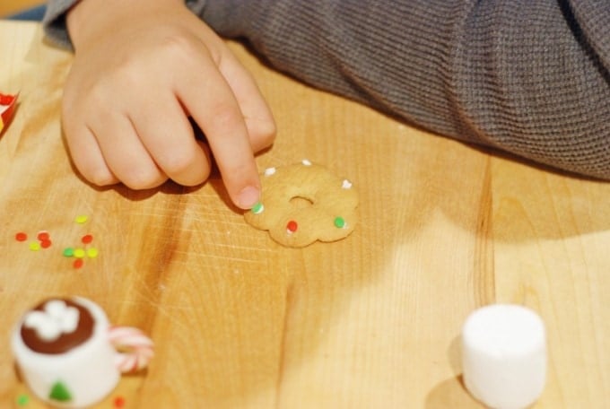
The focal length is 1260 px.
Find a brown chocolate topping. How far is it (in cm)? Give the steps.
Pixel: (63, 338)
Edges: (25, 343), (93, 320)
Apparent size = sqrt((93 - 25)^2 + (343 - 320)^2) = 72 px
Real size ≈ 2.4 cm
Depth = focal length * real size / apparent size = 1260 * 2.4 / 72 = 42.0 cm
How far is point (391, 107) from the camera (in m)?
0.55
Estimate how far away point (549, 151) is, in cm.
51.4
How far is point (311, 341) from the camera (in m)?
0.46
